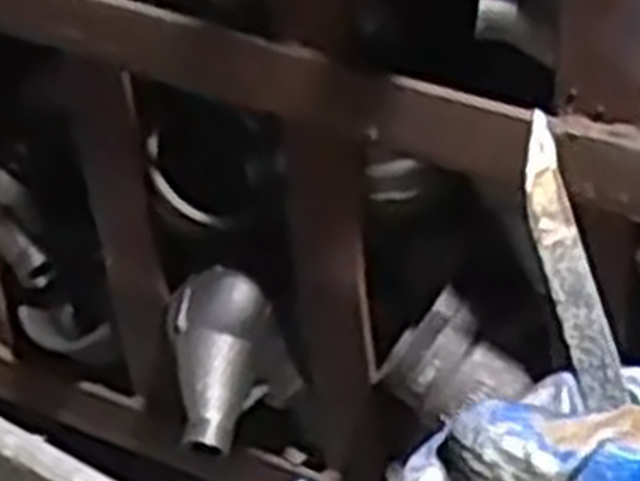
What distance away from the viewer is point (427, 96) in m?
0.575

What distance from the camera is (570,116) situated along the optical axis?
1.799 feet

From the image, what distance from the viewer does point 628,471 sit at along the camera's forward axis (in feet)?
0.943

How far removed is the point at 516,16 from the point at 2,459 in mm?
340

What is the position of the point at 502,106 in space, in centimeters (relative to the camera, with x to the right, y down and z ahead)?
(7.6, -5.6, 56.0)

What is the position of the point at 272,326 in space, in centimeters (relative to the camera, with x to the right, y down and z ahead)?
(-2.5, 4.7, 75.3)

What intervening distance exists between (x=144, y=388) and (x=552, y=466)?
598 millimetres

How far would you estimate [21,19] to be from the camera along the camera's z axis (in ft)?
2.217

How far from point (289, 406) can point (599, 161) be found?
0.308m

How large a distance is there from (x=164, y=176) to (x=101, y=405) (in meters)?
0.228

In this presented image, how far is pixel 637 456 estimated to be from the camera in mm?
287

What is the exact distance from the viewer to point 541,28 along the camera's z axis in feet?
1.792

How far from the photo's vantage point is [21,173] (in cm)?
84.2

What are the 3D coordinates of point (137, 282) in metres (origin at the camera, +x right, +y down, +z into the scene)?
(-0.103, 0.024, 0.796)

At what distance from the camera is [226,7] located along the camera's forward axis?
626mm

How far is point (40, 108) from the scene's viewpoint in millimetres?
821
